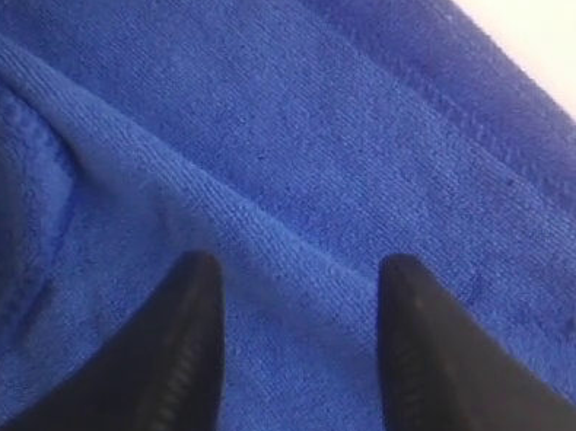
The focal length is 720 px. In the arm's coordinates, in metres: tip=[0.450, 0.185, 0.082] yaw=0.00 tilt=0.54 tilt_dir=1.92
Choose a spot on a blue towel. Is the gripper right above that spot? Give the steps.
Blue towel: at (129, 42)
Going straight down, the gripper lands at: (339, 294)
Error right in the picture ≈ -0.062 m
Error up in the picture ≈ 0.066 m
Picture right, in the arm's axes = (cos(yaw), sin(yaw)) = (cos(0.00), sin(0.00)) = (1.000, 0.000)
Picture up, in the arm's axes = (-sin(yaw), cos(yaw)) = (0.000, 1.000)
Move = error right · picture right + error up · picture up = -0.062 · (1.000, 0.000) + 0.066 · (0.000, 1.000) = (-0.062, 0.066) m
Target = tip + move = (0.450, 0.185) + (-0.062, 0.066) = (0.388, 0.251) m
Distance to move = √((-0.062)² + 0.066²) = 0.091 m
Lined up (within 0.02 m)? 0.091 ≥ 0.02, so no
